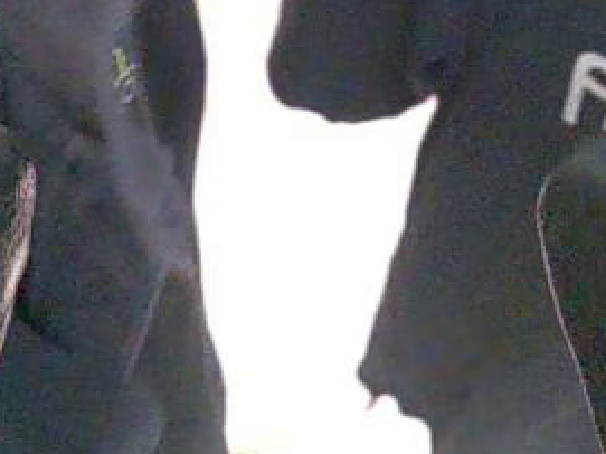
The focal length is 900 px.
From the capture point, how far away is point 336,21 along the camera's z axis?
471 millimetres

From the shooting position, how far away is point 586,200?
9.3 cm

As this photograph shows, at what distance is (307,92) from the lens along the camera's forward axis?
0.509 metres

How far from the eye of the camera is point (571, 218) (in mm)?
97

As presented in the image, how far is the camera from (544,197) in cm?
10.3

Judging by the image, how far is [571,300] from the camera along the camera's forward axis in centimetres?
9.9

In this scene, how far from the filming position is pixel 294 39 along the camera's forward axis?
48.9 cm

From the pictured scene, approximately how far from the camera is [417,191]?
0.546 m

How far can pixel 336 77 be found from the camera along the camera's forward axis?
496 millimetres
